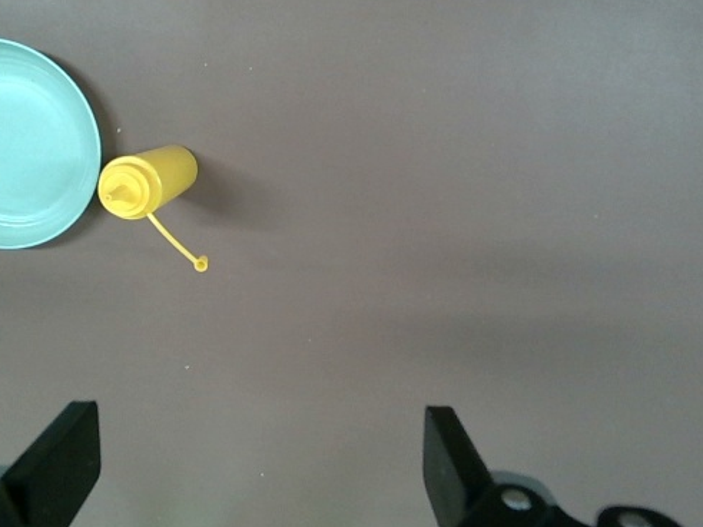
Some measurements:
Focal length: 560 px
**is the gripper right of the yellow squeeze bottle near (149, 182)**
Yes

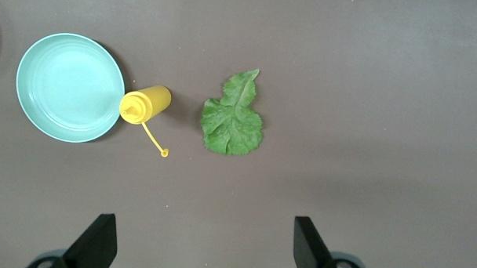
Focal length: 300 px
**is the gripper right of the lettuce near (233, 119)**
No

